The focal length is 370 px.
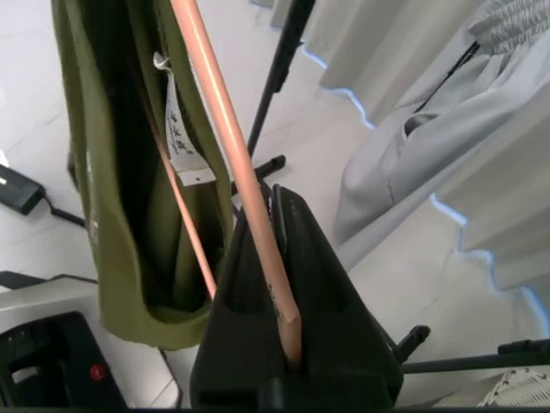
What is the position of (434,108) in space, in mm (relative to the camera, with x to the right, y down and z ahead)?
(233, -145, 567)

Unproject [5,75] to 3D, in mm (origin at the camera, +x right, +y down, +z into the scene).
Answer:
(-951, -464, 1207)

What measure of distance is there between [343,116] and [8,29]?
1.344m

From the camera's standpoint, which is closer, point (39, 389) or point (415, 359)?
point (39, 389)

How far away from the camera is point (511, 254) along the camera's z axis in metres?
1.300

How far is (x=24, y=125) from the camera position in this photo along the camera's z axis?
3.766 feet

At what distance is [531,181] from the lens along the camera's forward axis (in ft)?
3.831

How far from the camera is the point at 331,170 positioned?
1.412 metres

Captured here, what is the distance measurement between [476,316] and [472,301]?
0.163 ft

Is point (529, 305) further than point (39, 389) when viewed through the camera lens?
Yes

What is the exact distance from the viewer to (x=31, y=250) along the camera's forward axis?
991mm

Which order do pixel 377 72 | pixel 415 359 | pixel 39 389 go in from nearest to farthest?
pixel 39 389 < pixel 415 359 < pixel 377 72

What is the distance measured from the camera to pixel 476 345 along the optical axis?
4.082ft

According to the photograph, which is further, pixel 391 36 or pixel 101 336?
pixel 391 36

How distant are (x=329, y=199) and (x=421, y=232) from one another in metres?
0.359

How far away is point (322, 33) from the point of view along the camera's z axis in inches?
61.52

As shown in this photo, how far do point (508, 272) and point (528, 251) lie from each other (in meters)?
0.108

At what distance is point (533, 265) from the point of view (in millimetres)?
1221

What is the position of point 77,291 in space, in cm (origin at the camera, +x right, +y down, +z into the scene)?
(-43.2, 18.6, 76.8)

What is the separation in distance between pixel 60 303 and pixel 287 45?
71.7 cm

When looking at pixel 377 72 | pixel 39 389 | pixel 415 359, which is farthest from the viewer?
pixel 377 72

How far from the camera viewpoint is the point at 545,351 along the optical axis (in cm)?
64.8

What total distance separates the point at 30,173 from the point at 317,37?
4.064 feet
